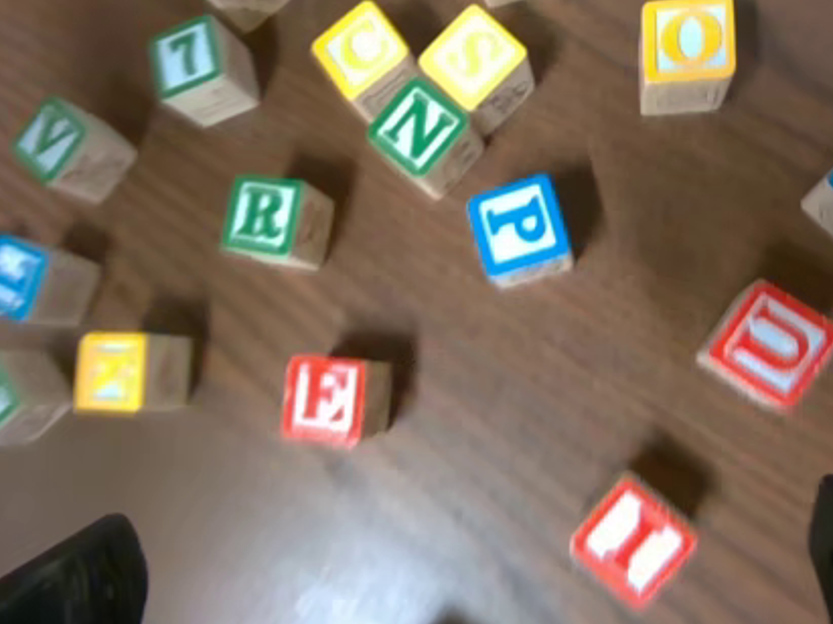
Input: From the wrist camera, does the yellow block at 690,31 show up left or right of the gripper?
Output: Right
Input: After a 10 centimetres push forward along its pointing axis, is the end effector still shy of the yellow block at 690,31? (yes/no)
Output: Yes
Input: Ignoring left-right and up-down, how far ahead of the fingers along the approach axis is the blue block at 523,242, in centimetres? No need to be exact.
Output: 14 centimetres
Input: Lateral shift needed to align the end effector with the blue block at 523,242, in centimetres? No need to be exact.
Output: 2 centimetres right
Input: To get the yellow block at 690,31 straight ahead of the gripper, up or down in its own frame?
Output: Up
